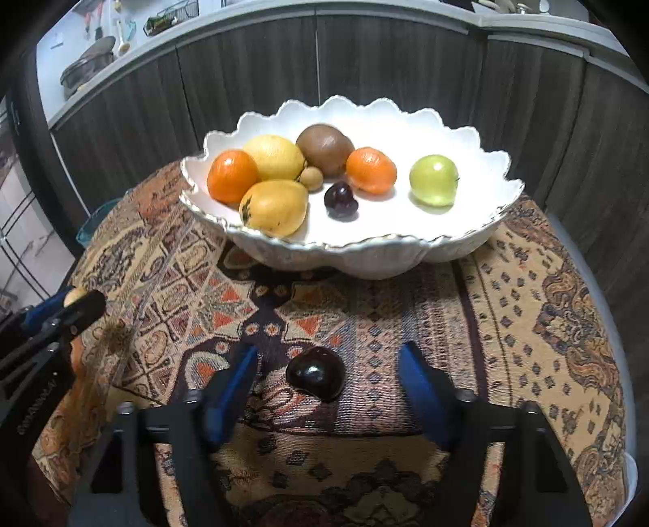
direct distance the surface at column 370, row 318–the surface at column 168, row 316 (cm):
14
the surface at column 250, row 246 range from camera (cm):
12
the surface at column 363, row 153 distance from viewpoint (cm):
20
